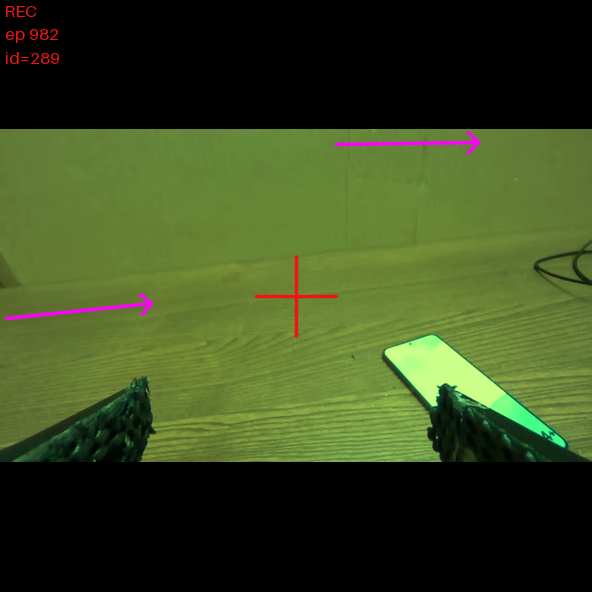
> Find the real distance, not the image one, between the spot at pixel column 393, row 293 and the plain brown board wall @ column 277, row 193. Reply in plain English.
Taking depth into account, the spot at pixel column 393, row 293 and the plain brown board wall @ column 277, row 193 are 28.1 centimetres apart.
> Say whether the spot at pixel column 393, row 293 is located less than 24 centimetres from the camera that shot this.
no
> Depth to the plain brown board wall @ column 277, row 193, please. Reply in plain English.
The distance between the lens and the plain brown board wall @ column 277, row 193 is 56.1 centimetres.
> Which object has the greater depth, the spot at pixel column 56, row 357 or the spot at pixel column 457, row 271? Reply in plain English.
Checking the spot at pixel column 56, row 357 against the spot at pixel column 457, row 271, the farther from the camera turns out to be the spot at pixel column 457, row 271.
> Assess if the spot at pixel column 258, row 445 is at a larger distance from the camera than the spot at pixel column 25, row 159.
no
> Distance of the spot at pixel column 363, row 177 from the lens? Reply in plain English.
The spot at pixel column 363, row 177 is at a depth of 56.5 centimetres.
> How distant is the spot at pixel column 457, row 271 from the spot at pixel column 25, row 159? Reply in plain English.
distance from the spot at pixel column 25, row 159 to the spot at pixel column 457, row 271 is roughly 74.4 centimetres
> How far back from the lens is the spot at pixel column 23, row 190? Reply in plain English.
The spot at pixel column 23, row 190 sits 51.1 centimetres from the camera.
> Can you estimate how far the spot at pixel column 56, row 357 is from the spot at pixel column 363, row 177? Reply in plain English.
The vector from the spot at pixel column 363, row 177 to the spot at pixel column 56, row 357 has a length of 56.5 centimetres.
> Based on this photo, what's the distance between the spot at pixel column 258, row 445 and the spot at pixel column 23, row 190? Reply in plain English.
The real-world distance between the spot at pixel column 258, row 445 and the spot at pixel column 23, row 190 is approximately 59.0 centimetres.
